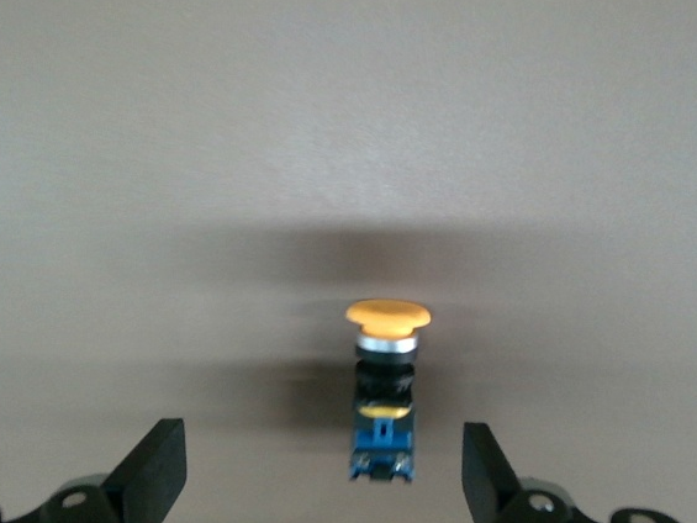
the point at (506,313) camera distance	23.8 centimeters.
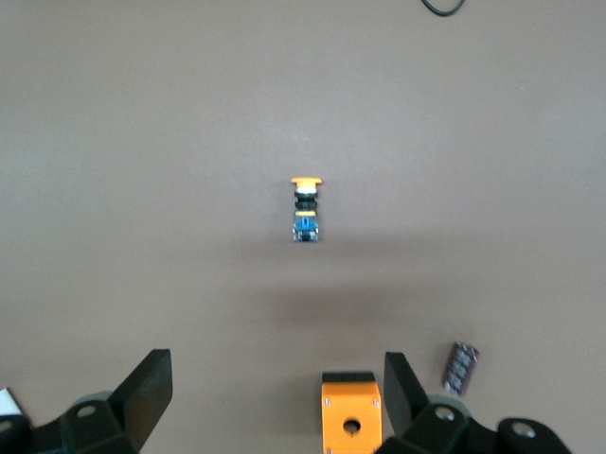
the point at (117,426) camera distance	10.6 centimeters.
